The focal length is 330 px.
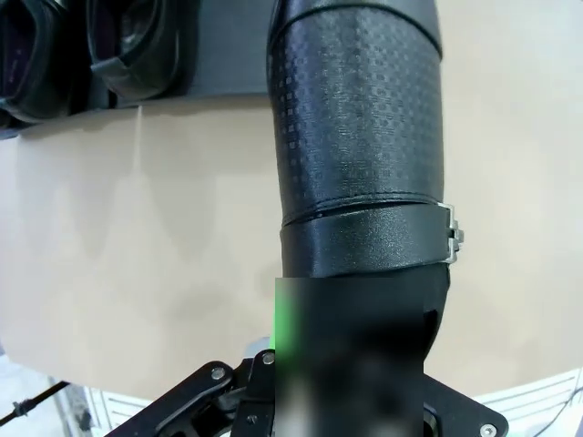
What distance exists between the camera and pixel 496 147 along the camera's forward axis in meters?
0.322

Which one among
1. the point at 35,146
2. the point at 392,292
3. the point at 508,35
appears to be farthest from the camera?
the point at 35,146

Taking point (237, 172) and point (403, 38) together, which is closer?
point (403, 38)

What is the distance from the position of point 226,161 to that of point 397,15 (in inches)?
10.31

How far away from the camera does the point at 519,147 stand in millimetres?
320

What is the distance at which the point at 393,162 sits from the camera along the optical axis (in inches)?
3.85

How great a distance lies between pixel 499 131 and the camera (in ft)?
1.053

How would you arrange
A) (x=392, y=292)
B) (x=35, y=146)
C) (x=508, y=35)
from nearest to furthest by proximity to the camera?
(x=392, y=292) → (x=508, y=35) → (x=35, y=146)

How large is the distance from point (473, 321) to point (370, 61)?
33.7 centimetres

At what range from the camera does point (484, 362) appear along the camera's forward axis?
33.1 centimetres

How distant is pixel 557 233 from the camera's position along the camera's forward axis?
1.051ft

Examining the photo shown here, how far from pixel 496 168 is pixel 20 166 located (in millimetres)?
621

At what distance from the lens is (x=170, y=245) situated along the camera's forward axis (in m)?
0.344

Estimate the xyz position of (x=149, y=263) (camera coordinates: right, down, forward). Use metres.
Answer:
(-0.161, 0.044, 0.346)

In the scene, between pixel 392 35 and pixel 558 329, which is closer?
pixel 392 35

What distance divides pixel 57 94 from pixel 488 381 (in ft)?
1.888

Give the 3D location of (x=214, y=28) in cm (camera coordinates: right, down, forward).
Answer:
(-7.1, -17.7, 25.8)

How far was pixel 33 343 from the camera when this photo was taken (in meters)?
0.361

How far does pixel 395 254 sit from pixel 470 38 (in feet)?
1.223

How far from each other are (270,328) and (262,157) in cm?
18.0

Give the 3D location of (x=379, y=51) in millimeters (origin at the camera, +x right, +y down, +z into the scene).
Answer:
(29, -59, 100)

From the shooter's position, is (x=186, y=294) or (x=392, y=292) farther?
(x=186, y=294)

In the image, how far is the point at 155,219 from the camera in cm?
34.4
